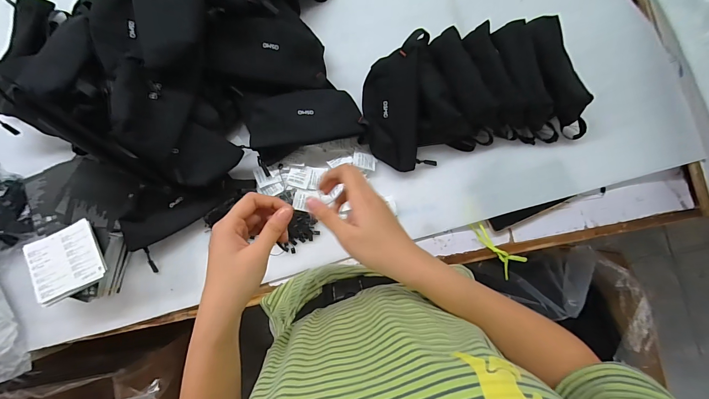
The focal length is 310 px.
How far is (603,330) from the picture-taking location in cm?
75.4

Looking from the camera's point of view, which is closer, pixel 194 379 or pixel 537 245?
pixel 194 379

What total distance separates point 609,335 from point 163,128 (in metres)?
1.03

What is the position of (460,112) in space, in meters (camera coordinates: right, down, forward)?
(0.169, -0.139, 0.499)

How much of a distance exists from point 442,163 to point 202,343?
1.486 ft

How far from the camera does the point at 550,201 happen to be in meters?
0.54

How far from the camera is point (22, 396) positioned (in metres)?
0.68

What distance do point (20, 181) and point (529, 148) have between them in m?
0.88

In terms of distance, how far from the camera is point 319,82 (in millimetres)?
538

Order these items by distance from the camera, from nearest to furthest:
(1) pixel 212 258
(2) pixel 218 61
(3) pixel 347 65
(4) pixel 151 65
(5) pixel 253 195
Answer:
(1) pixel 212 258 → (5) pixel 253 195 → (4) pixel 151 65 → (2) pixel 218 61 → (3) pixel 347 65

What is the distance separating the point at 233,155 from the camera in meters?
0.51

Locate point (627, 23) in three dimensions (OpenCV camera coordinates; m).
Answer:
(0.487, -0.314, 0.556)

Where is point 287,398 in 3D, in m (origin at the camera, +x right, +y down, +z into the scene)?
(-0.048, 0.142, 0.223)

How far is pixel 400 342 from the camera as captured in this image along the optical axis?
0.25m

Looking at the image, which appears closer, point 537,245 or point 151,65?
point 151,65

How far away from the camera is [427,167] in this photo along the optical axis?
565 millimetres

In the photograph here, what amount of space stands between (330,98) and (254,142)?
0.483ft

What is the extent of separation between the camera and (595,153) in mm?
558

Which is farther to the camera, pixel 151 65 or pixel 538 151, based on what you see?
pixel 538 151

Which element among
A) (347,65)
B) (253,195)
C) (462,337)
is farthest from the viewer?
(347,65)

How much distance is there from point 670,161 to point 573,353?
1.443 feet

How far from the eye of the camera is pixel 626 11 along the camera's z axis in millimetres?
559

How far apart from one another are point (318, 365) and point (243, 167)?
1.291 feet
